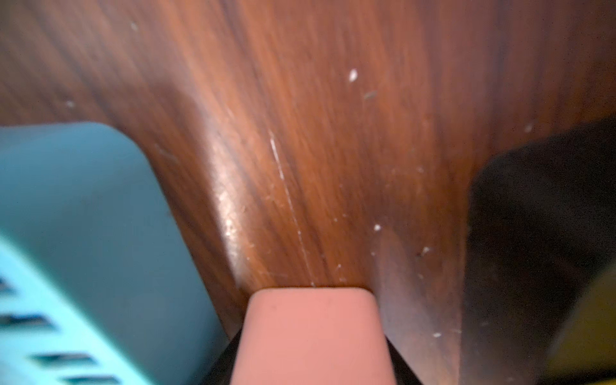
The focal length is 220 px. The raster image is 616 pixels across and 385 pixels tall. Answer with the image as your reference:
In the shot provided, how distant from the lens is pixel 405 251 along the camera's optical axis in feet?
0.232

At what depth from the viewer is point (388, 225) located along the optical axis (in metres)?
0.065

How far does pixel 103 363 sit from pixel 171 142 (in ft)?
0.159

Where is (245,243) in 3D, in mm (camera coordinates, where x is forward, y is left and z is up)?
(67, 19, -14)

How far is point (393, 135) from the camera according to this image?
0.053 meters

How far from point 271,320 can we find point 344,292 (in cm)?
2.6

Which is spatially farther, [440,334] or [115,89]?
[440,334]

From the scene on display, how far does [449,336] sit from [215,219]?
11.2 cm

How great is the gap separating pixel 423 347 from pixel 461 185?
3.31 inches

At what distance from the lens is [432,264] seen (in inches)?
2.94

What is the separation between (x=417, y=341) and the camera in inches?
3.91

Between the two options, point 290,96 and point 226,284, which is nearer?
point 290,96

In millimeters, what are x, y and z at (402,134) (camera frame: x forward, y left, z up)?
(53, -23, 14)

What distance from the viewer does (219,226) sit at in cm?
6.3

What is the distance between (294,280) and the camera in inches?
2.99

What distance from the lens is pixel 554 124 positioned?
0.171 ft

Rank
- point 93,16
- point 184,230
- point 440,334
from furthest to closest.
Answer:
point 440,334 > point 184,230 > point 93,16

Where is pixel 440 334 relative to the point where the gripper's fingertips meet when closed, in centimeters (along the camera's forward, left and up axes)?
(0.1, -6.0, -0.8)

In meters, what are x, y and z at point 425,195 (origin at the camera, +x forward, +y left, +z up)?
(0.061, -0.033, 0.000)

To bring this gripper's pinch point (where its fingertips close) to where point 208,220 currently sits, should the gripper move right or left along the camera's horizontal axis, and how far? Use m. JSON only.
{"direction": "left", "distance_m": 0.029}

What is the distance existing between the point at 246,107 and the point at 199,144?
0.58 inches

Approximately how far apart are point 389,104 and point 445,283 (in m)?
0.067

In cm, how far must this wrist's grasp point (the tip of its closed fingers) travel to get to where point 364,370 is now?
3.9

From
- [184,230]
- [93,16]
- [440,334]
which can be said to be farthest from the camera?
[440,334]

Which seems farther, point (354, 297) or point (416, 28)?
point (354, 297)

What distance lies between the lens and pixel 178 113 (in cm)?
5.0
